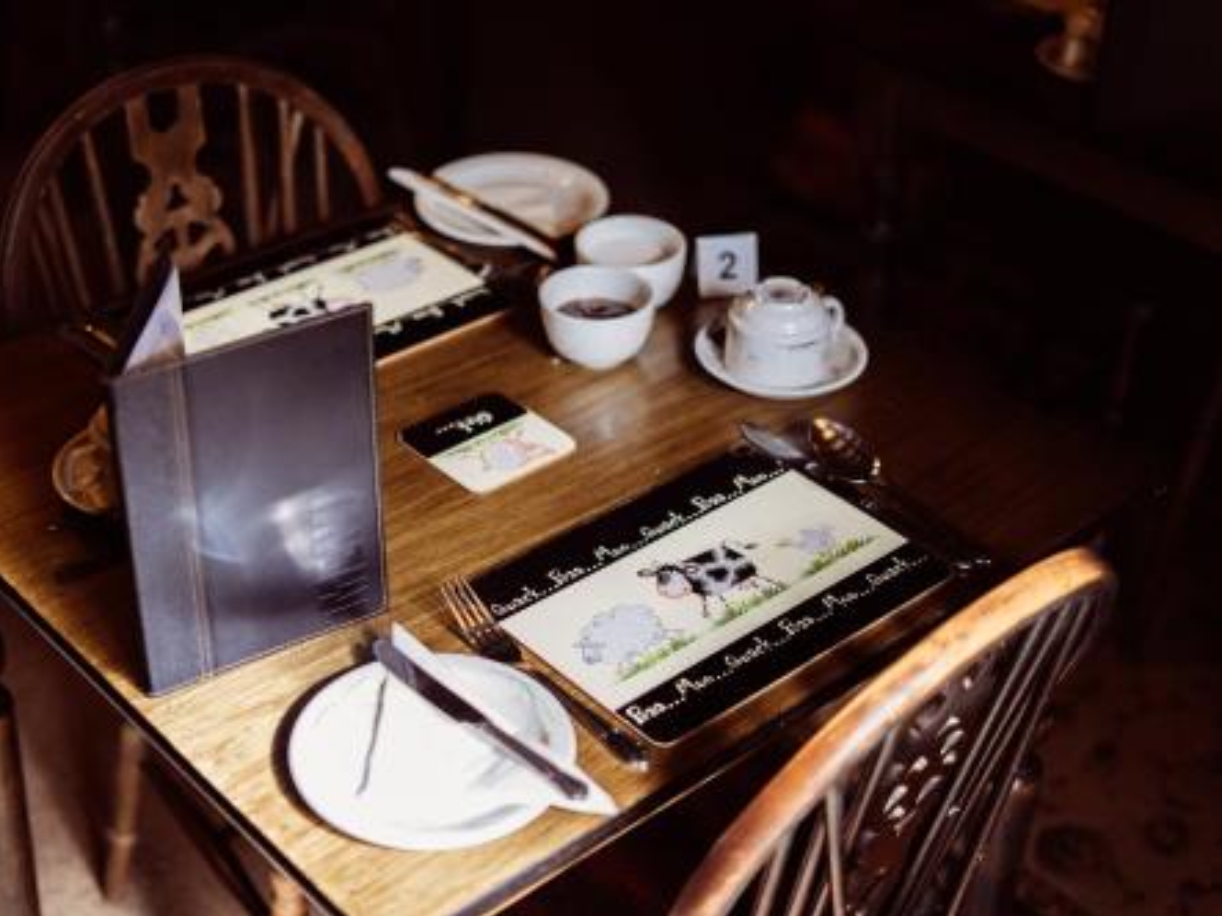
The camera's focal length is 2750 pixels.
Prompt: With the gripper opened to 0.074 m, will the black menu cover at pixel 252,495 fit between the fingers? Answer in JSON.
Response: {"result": false}

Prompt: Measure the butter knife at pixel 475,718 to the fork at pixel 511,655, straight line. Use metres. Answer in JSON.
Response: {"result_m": 0.08}

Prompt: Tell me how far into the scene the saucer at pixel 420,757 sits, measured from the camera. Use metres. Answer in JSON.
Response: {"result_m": 1.53}

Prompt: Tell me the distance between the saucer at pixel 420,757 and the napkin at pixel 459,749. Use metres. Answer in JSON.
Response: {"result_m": 0.02}

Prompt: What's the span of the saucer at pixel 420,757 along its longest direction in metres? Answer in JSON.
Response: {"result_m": 0.16}

